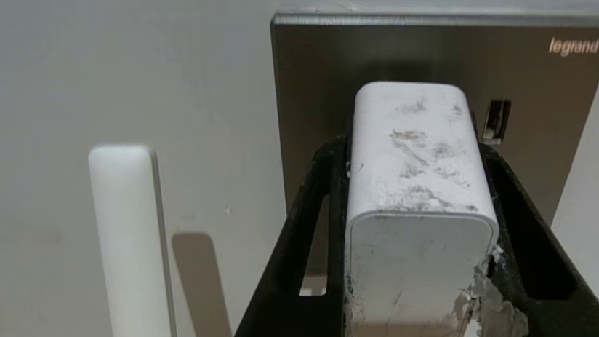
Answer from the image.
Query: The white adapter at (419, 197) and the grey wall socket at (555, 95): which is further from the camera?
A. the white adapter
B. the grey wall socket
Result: B. the grey wall socket
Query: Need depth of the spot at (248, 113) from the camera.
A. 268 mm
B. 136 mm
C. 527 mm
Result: B. 136 mm
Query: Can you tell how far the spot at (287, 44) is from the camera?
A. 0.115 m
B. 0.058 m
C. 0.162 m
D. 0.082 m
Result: A. 0.115 m
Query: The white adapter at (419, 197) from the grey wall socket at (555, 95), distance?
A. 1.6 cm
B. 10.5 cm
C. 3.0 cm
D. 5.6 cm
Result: D. 5.6 cm
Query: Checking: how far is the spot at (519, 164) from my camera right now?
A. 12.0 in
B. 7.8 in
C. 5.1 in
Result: C. 5.1 in
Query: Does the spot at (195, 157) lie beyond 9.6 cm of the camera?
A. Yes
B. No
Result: A. Yes
